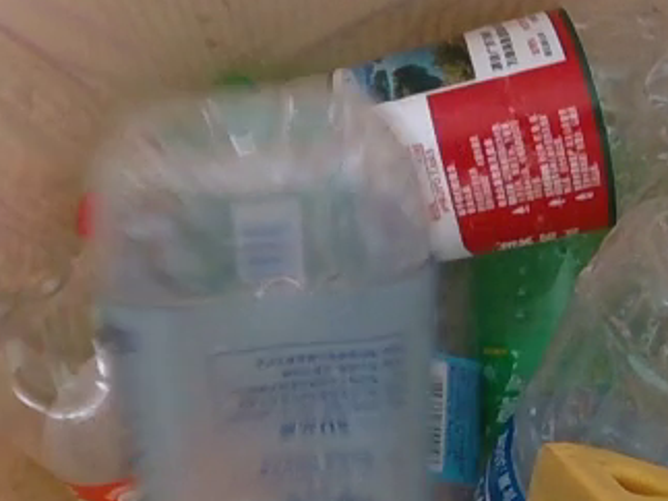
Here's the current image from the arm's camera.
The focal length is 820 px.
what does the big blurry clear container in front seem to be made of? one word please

plastic

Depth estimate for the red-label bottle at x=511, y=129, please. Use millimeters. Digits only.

209

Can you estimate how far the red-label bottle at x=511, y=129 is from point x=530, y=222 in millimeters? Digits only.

26

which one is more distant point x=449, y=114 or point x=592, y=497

point x=449, y=114

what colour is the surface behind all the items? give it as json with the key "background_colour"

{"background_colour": "tan"}

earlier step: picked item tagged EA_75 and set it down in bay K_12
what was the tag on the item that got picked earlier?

the item picked earlier was tagged EA_75.

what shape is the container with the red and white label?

it's shaped like a cylinder.

